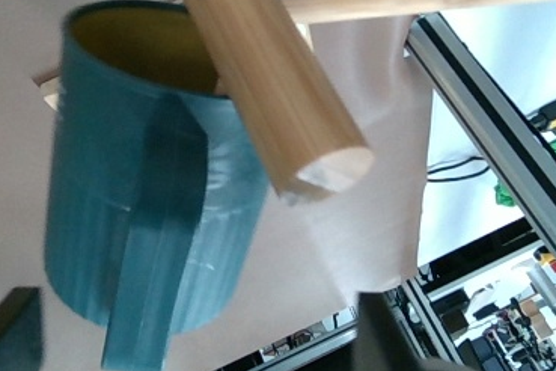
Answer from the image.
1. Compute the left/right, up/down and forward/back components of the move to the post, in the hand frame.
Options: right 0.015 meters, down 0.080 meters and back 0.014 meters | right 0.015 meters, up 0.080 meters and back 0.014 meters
right 0.015 meters, up 0.080 meters and back 0.014 meters
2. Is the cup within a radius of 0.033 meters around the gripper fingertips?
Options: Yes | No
No
